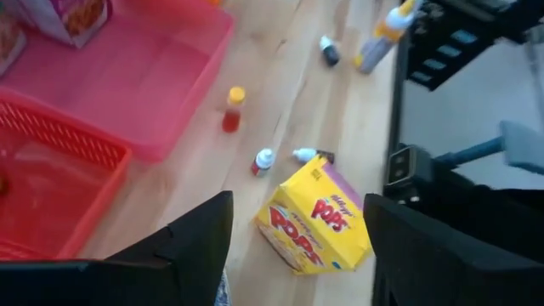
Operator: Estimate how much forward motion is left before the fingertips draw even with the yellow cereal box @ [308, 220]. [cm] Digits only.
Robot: 5.7
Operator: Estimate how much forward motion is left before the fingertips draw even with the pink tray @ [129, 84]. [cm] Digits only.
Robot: 22.6
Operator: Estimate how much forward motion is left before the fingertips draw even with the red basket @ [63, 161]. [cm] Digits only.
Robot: 14.8
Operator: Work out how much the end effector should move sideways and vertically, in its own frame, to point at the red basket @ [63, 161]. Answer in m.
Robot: 0.214 left and 0.039 down
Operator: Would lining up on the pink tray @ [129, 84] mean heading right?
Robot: no
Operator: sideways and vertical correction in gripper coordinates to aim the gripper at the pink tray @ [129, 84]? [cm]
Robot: 17.7 left and 2.5 up
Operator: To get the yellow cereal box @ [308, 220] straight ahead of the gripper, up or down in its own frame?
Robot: down
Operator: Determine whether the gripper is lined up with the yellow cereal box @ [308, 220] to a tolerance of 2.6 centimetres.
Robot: no
